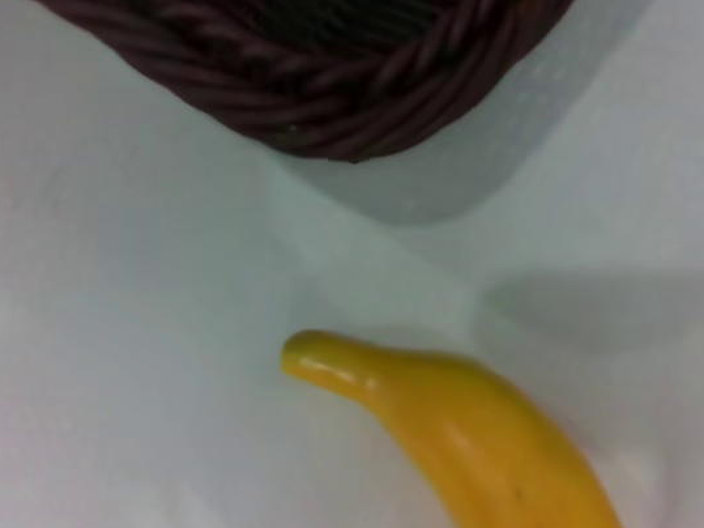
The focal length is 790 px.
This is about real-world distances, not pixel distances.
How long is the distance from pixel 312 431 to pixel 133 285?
77mm

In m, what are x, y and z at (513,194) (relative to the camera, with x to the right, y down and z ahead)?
(0.055, -0.024, 0.267)

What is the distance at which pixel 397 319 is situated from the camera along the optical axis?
0.264 meters

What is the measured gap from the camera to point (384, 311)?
0.264 metres

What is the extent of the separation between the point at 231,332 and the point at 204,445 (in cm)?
3.8

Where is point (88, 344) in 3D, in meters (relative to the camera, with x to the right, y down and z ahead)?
(-0.087, 0.027, 0.264)

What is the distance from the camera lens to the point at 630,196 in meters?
0.265

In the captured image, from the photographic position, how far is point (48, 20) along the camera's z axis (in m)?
0.276

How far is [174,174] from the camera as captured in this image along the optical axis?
10.66 inches

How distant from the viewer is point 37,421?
10.29 inches

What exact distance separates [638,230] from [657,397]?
5.5cm

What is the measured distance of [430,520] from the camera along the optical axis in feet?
0.843

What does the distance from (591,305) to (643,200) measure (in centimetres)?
4.0

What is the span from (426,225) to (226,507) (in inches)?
4.48

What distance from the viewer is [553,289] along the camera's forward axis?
0.865 ft

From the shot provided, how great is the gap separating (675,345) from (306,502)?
5.18 inches

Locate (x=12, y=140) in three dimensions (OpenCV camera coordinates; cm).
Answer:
(-11.6, -4.2, 27.3)

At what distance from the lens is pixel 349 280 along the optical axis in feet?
0.873
